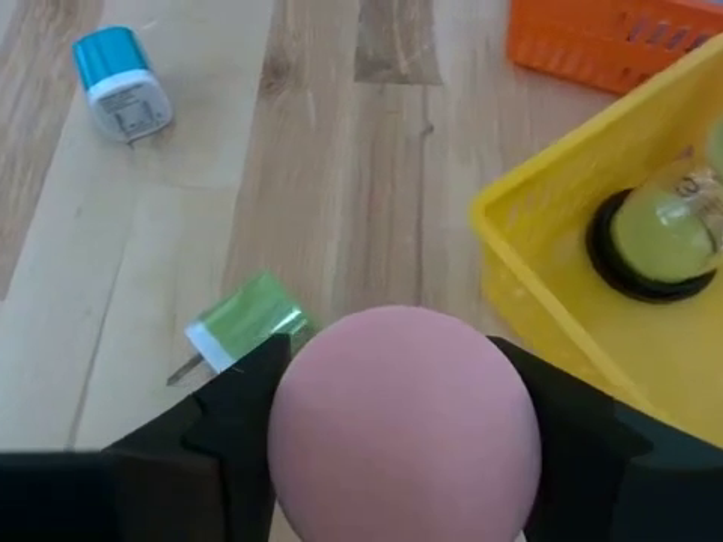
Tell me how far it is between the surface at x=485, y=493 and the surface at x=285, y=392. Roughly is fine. 0.03 meters
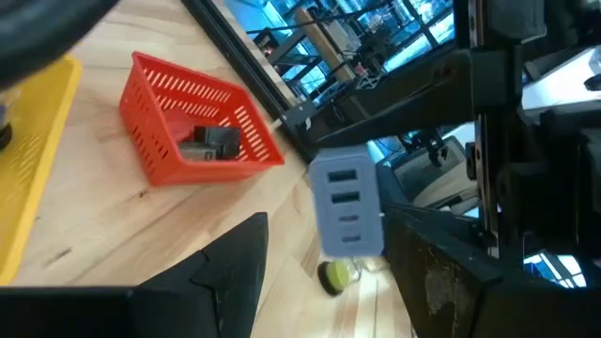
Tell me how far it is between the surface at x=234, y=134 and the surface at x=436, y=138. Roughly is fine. 1.57 meters
